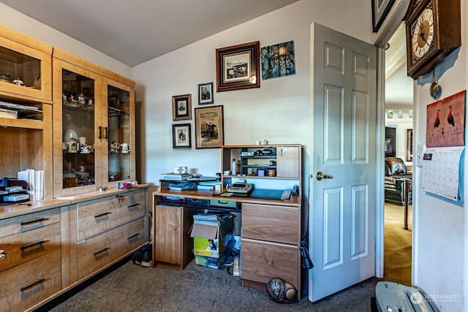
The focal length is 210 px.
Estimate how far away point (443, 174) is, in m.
0.835
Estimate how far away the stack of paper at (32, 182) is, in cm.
168.0
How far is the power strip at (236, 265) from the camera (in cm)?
203.9
